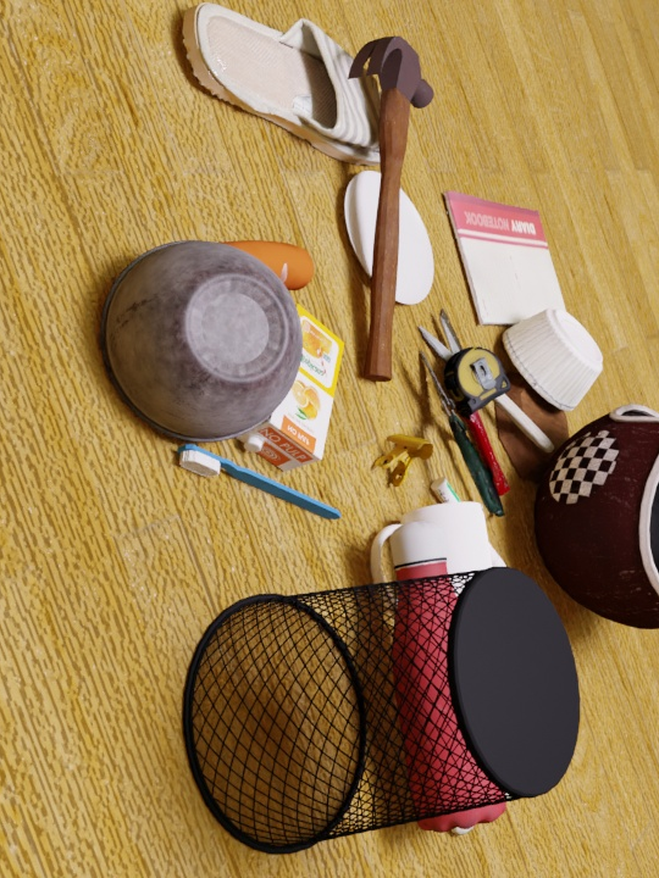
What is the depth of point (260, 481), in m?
0.843
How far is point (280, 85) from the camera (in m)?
0.982
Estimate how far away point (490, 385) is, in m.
1.128
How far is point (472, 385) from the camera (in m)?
1.085
